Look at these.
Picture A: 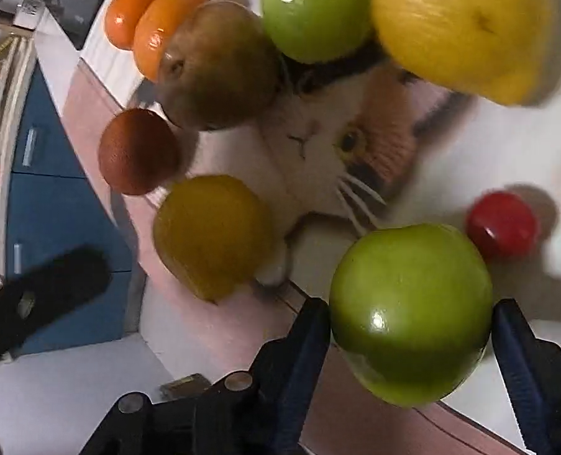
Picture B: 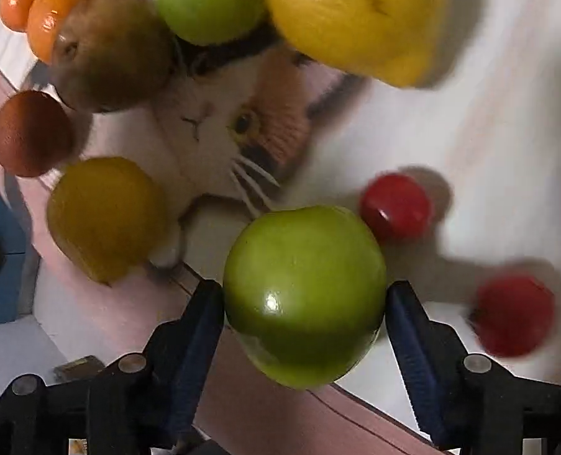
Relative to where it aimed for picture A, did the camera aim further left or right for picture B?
right
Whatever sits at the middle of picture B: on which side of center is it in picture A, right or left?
right
